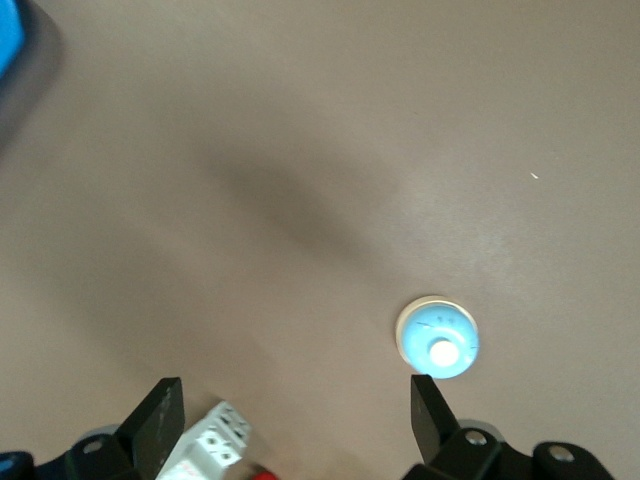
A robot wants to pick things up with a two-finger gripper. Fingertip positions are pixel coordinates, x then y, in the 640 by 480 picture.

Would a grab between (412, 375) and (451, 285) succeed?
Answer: Yes

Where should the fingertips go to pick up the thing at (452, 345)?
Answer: [[390, 352], [484, 311]]

